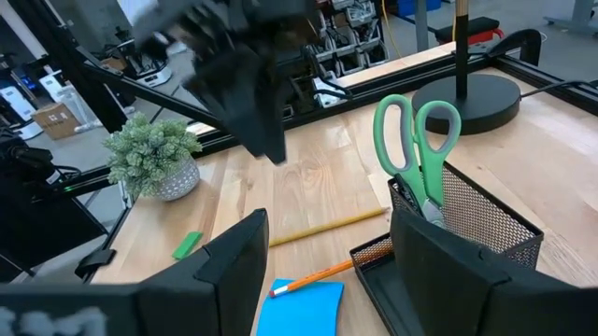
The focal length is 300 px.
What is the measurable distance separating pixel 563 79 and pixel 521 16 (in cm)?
330.2

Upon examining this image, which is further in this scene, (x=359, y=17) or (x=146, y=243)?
(x=359, y=17)

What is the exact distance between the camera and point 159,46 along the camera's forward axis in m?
0.193

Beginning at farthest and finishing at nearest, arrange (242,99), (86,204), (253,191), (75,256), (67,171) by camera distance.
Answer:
(86,204) > (75,256) > (67,171) > (253,191) > (242,99)

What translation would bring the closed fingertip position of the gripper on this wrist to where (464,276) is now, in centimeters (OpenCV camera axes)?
(2.5, 0.5, -4.3)

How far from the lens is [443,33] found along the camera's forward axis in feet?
7.270

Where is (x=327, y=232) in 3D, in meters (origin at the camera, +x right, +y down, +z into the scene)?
(0.033, 0.077, 0.372)

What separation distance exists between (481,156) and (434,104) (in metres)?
0.189

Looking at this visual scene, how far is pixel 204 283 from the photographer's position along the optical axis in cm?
5.7

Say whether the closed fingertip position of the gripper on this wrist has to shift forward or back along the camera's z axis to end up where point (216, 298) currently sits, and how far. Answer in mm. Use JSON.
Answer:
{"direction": "back", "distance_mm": 52}

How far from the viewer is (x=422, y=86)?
1.924 feet

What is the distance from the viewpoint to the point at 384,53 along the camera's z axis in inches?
85.08

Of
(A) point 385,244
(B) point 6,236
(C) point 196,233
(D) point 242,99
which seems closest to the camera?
(D) point 242,99

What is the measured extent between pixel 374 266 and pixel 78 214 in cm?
220.9

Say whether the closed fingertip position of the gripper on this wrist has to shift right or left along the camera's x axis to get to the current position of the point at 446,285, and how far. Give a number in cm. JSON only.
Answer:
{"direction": "right", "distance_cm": 2.5}

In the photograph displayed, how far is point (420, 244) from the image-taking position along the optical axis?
0.084 meters

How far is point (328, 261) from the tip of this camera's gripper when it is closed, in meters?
0.244

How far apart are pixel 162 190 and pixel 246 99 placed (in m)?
0.336

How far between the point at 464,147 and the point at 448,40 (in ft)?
6.932

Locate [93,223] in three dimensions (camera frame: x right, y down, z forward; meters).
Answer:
(-1.370, 0.353, 1.990)

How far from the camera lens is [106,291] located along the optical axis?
34 mm

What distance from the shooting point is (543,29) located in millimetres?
2541

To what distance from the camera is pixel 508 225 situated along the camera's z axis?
0.209m

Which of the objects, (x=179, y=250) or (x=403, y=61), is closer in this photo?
(x=179, y=250)

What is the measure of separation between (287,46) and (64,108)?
15.265ft

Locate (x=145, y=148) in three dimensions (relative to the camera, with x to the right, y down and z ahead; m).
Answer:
(-0.236, -0.033, 0.459)

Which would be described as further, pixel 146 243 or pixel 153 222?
pixel 153 222
